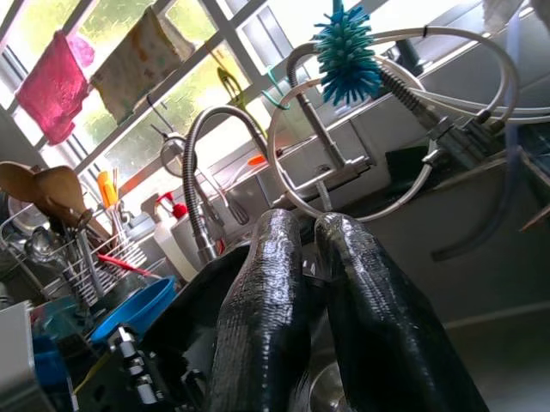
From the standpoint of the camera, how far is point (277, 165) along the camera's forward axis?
0.550 metres

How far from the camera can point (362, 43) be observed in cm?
31.9

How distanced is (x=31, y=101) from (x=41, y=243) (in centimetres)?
36.0

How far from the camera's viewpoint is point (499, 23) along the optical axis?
399 millimetres

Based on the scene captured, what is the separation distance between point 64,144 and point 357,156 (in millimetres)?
732

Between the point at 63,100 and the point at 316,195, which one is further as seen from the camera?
the point at 63,100

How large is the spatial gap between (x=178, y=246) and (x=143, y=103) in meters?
0.300

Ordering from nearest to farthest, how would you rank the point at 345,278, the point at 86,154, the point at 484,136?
the point at 345,278 < the point at 484,136 < the point at 86,154

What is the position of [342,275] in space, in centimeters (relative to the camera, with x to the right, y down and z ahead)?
(1.4, 1.5, 7.0)

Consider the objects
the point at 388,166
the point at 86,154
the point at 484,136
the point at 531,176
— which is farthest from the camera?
the point at 86,154

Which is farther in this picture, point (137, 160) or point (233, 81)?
point (137, 160)

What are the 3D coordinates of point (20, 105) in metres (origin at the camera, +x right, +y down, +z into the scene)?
(-0.610, -0.234, 0.811)

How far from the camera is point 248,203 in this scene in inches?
25.45

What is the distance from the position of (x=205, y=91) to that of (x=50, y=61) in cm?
37.4

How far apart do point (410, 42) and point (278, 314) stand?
527 mm

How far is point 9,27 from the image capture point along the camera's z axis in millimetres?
764

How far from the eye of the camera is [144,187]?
2.563 feet

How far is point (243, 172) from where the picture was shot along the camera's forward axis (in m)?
0.685

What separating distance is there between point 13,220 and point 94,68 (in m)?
0.357

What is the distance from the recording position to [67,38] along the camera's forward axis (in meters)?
0.699

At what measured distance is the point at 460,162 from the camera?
314 mm

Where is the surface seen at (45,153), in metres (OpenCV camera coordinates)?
(-0.582, -0.126, 0.862)

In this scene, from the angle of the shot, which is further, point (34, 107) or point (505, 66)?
point (34, 107)
